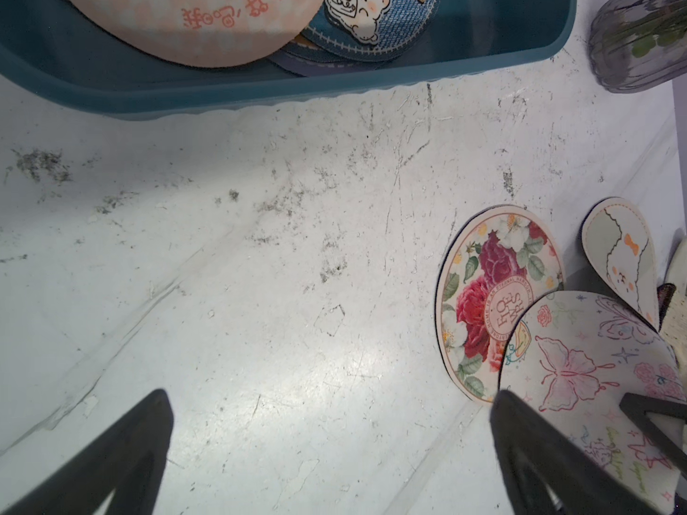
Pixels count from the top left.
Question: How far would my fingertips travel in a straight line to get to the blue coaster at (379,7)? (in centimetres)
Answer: 24.7 cm

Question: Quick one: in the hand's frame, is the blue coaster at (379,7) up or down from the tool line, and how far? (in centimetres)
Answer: up: 11.9 cm

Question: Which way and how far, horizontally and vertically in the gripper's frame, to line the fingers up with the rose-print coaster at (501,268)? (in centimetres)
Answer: right: 15.7 cm; down: 8.2 cm

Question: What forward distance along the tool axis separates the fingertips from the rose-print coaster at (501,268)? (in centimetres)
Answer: 19.3 cm

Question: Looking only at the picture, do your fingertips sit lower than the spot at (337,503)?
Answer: no

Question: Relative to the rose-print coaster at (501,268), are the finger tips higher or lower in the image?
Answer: lower

